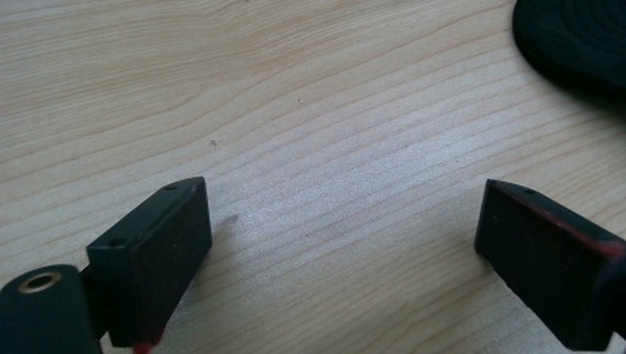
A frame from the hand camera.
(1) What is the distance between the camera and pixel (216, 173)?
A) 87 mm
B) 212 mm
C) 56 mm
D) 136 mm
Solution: D
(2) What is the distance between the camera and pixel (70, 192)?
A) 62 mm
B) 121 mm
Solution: B
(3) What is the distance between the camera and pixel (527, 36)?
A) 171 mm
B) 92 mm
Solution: A
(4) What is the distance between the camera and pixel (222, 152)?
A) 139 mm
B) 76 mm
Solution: A
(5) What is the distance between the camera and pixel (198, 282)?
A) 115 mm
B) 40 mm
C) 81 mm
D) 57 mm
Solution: A
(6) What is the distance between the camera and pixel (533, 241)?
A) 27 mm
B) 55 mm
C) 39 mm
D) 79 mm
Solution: D
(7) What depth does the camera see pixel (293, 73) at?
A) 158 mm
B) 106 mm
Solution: A
